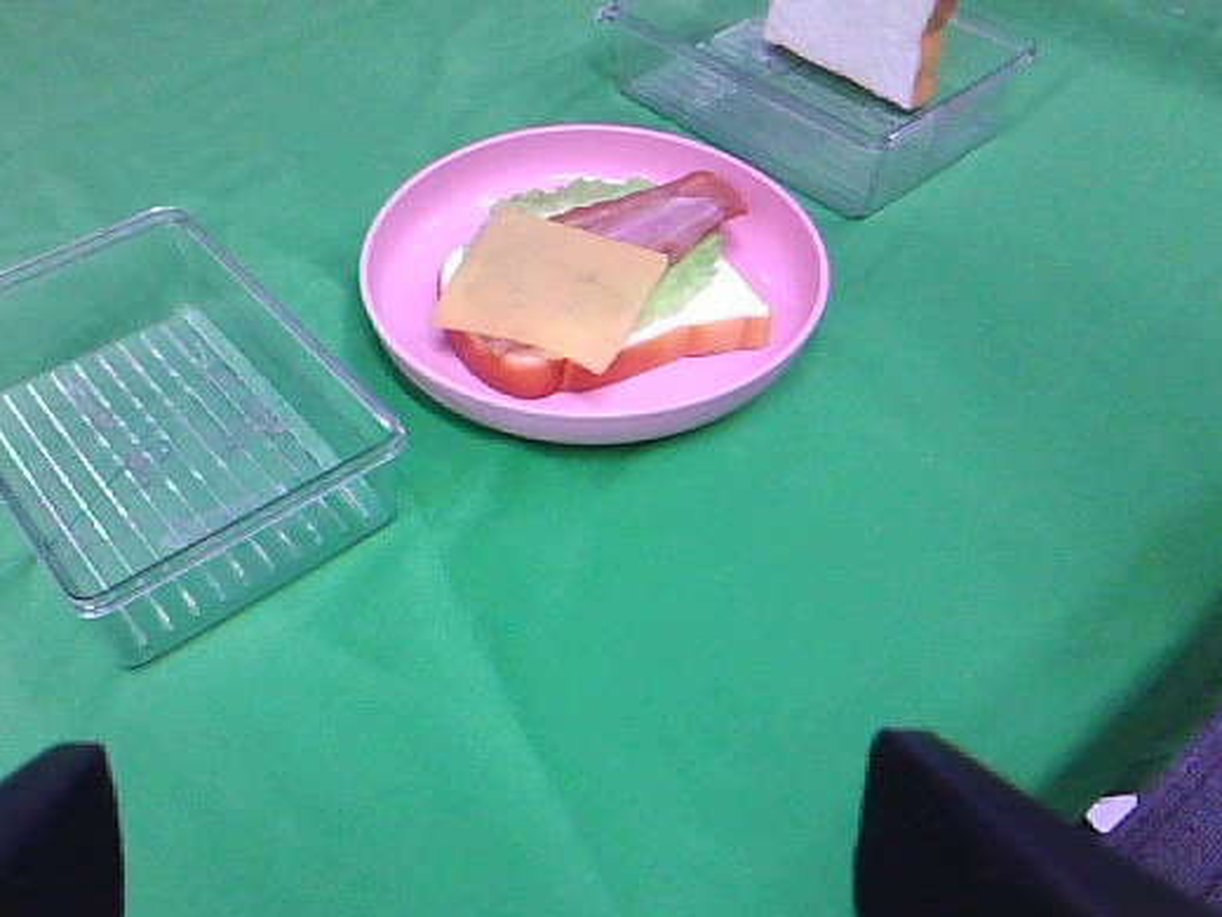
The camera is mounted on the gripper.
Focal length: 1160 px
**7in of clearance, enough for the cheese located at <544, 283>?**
Yes.

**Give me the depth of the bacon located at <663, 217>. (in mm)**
545mm.

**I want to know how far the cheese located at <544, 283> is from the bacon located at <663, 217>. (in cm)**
7.1cm.

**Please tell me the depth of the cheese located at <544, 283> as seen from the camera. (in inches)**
20.5in.

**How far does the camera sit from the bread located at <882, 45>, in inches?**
25.2in.

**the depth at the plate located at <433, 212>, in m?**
0.573m.

